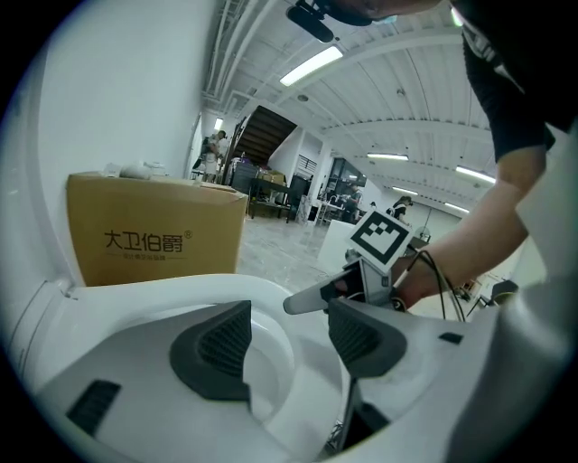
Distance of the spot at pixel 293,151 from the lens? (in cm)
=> 356
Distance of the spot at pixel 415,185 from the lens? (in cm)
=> 421
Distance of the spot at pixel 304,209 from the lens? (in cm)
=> 385
